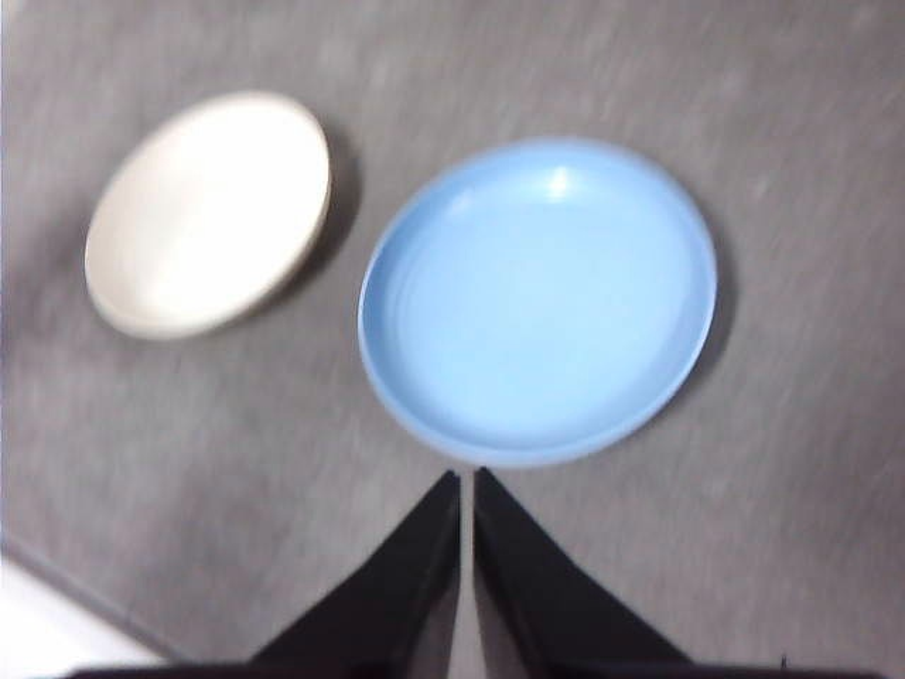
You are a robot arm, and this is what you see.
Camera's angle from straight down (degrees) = 30
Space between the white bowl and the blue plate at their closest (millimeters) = 52
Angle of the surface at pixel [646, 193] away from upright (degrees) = 43
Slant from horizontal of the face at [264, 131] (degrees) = 30
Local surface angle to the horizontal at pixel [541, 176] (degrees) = 33
